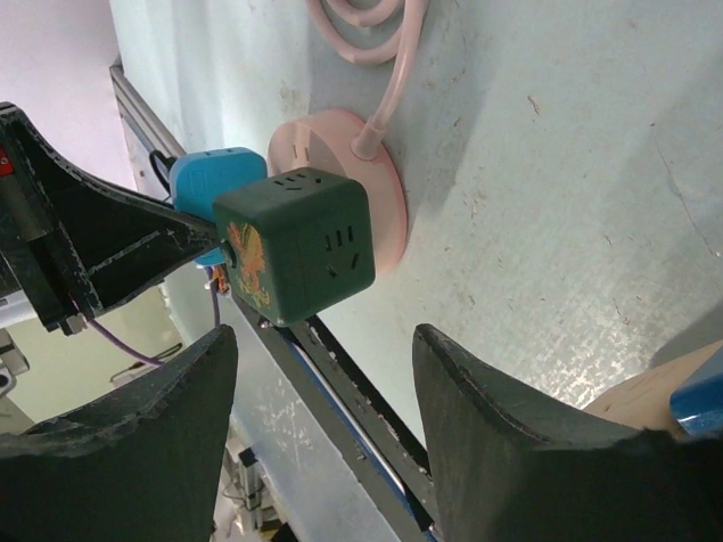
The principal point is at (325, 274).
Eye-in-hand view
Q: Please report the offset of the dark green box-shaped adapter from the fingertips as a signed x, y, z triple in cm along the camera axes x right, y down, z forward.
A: (-1.3, -4.0, 5.0)
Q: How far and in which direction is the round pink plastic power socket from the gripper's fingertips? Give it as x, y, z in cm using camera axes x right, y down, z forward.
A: (-0.6, -8.6, 10.1)
